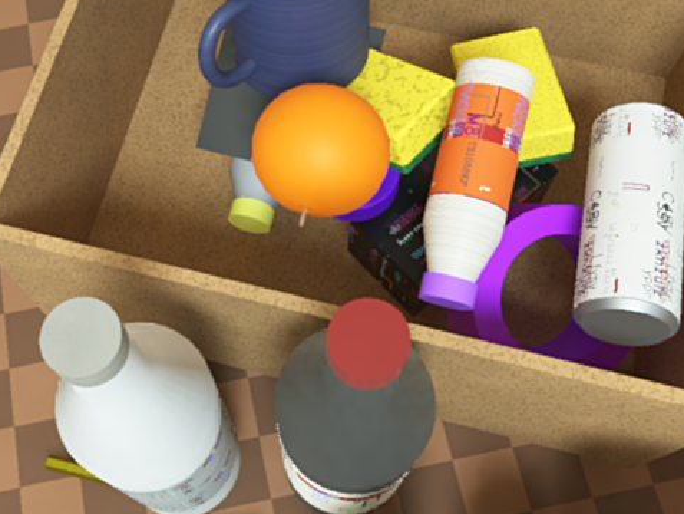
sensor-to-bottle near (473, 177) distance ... 52 cm
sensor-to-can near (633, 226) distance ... 52 cm
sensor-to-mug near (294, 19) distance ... 51 cm
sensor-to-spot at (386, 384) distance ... 35 cm
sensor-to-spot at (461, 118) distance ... 53 cm
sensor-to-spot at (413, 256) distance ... 61 cm
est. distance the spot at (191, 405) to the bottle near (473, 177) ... 20 cm
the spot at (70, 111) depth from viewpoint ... 57 cm
